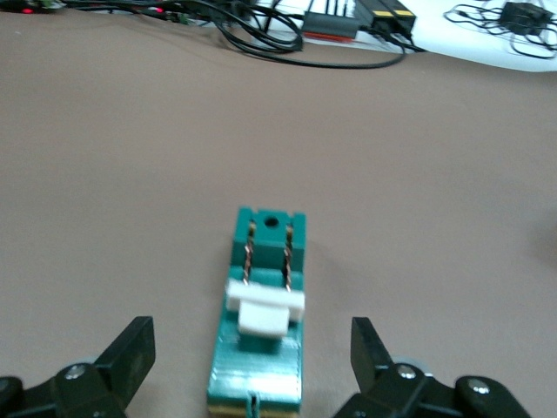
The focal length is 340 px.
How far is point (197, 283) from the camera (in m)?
0.216
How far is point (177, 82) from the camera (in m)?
0.396
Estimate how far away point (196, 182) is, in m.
0.280
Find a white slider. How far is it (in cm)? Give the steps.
Pixel: (265, 308)
Edge pixels: (226, 304), (302, 317)
Size in pixels = √((302 − 226)² + (317 − 304)²) = 77 px
True size ≈ 3.7 cm
Distance from the camera = focal length × true size / size in pixels = 340 × 3.7 / 77 = 16.3 cm
